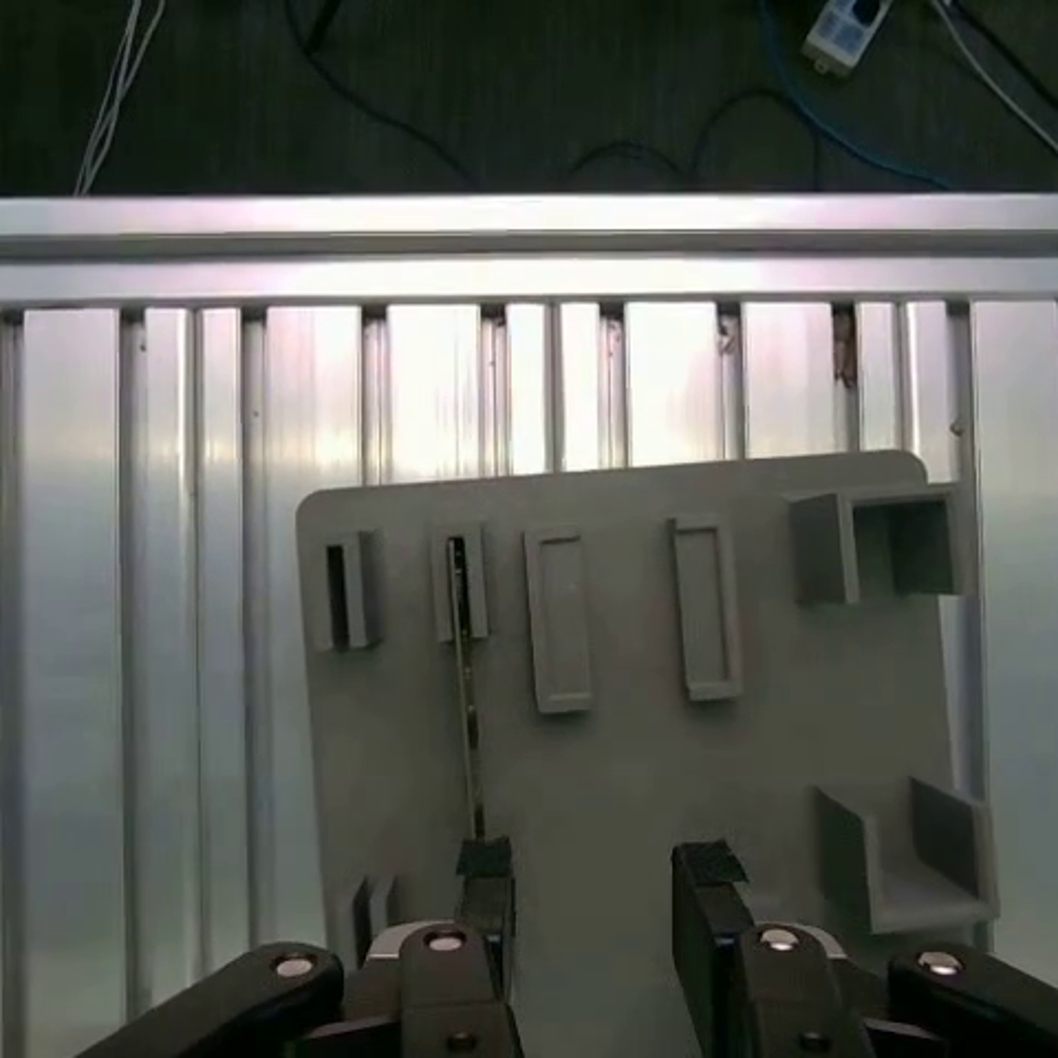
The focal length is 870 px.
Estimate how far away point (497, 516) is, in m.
0.279
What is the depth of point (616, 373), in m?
0.296
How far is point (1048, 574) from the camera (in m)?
0.295
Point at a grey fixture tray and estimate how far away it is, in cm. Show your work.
Position in the image: (677, 693)
Edge pixels: (318, 786), (949, 741)
Size in pixels = sqrt((949 - 318)^2 + (786 - 741)^2) = 633 px
Real size: about 20.5 cm
Distance from the camera = focal length * real size / size in pixels = 870 * 20.5 / 633 = 28.2 cm
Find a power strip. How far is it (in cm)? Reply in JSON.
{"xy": [843, 38], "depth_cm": 112.2}
